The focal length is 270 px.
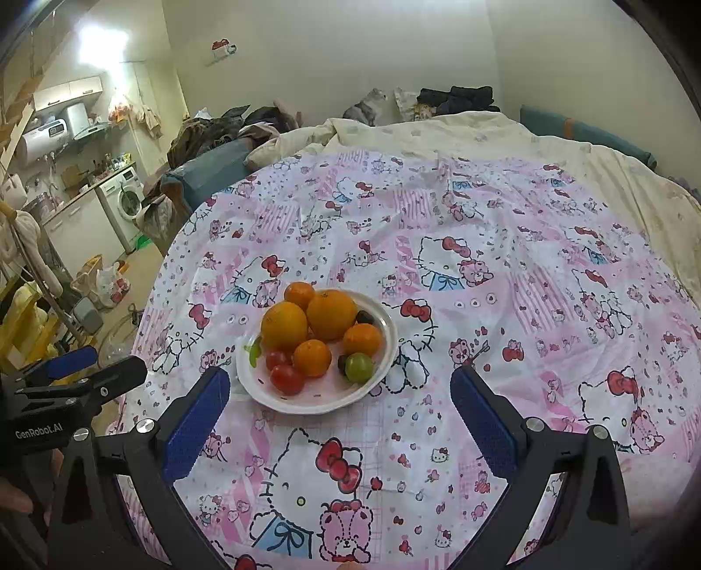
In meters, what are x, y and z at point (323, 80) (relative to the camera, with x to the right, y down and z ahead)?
(-0.092, -1.206, 1.199)

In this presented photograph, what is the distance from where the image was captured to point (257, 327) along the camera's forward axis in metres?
0.357

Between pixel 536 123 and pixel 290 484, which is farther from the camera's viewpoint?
pixel 536 123

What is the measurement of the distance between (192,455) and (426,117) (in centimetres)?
162.4

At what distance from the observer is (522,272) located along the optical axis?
326 mm

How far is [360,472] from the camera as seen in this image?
20.7 cm

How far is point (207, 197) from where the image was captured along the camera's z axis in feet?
1.929

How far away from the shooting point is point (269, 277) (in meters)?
0.450

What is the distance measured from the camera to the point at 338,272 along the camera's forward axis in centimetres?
42.8

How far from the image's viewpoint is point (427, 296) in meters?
0.352

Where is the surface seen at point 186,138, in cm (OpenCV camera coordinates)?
(-56.9, -57.1, 76.7)

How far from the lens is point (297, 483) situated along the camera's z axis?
20.6 centimetres

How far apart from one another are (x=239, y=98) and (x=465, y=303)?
1661 millimetres

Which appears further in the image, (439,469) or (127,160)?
(127,160)

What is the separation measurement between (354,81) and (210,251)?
1.363 m

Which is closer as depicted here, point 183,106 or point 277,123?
point 277,123

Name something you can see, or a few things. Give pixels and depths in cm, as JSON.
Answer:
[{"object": "green grape", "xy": [359, 368], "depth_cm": 27.5}, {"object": "white plate", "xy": [302, 404], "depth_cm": 27.0}]

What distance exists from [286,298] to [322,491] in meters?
0.245
